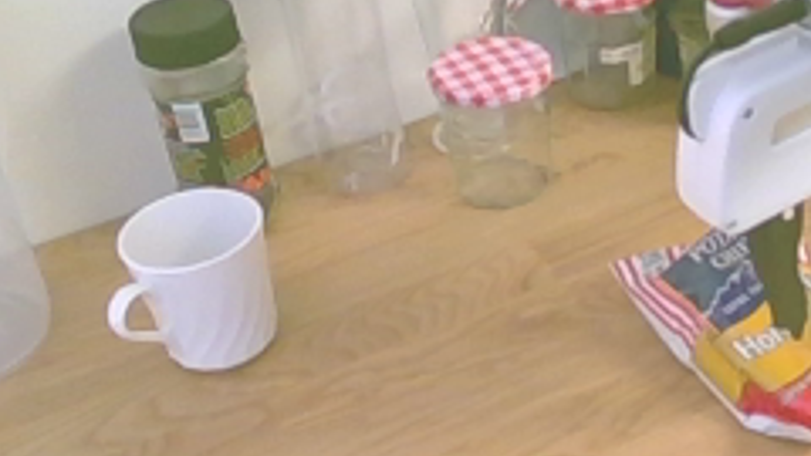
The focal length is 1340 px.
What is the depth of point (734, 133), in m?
0.565
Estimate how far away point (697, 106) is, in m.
0.565
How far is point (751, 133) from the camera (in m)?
0.570
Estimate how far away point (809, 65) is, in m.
0.569
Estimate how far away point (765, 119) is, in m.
0.571
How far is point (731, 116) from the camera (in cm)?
56.0
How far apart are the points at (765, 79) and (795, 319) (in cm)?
16.0
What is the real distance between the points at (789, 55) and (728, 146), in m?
0.047
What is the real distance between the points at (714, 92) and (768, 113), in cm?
2.5
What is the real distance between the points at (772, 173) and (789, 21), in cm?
6.8
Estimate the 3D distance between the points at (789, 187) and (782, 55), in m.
0.064
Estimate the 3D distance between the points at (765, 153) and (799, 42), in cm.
5.0
